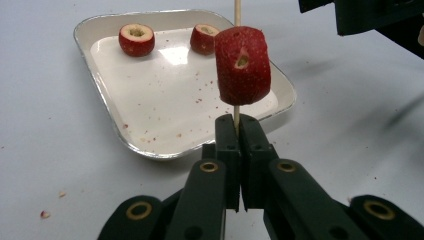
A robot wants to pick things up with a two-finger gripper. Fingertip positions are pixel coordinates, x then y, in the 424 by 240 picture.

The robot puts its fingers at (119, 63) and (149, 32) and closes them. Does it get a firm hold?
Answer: Yes

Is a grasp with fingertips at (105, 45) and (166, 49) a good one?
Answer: Yes

